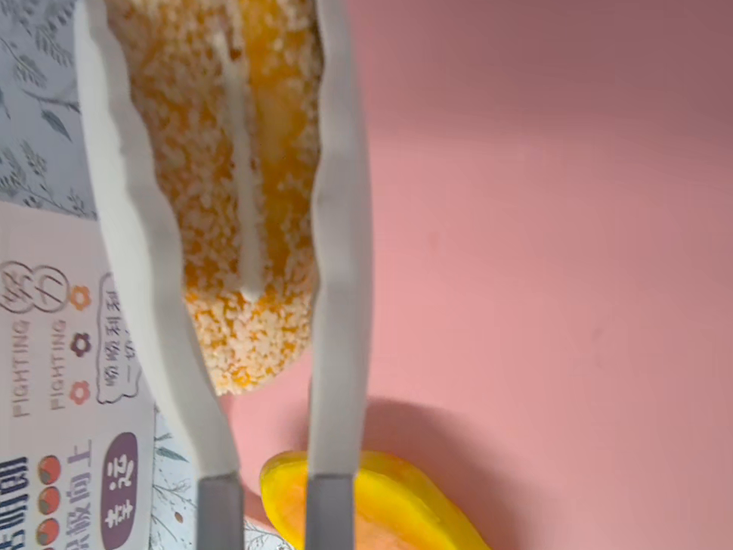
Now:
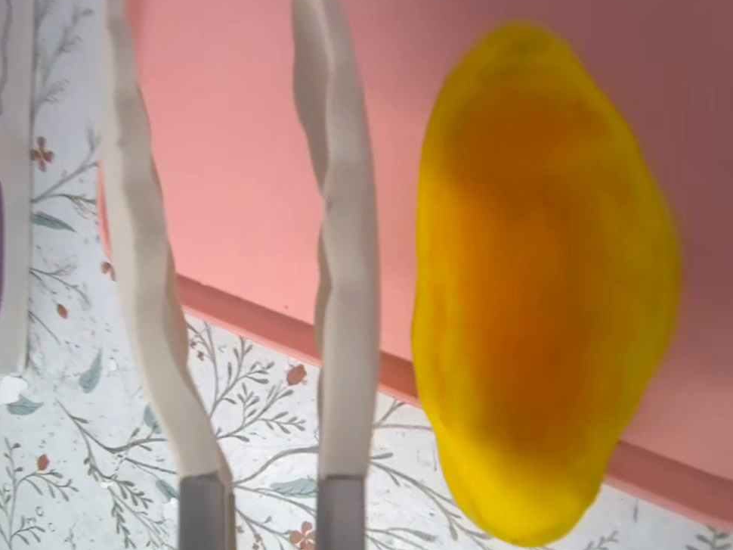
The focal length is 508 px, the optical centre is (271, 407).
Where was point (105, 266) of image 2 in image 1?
hidden
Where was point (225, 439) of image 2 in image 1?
out of view
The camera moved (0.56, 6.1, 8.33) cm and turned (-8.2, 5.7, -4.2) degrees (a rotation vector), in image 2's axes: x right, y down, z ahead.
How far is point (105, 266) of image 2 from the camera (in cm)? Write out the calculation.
Same point in image 1: hidden, so can't triangulate
Depth by eye ≈ 23.8 cm
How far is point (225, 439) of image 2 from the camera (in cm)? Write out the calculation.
Same point in image 1: out of view, so can't triangulate
Depth by eye ≈ 22.7 cm
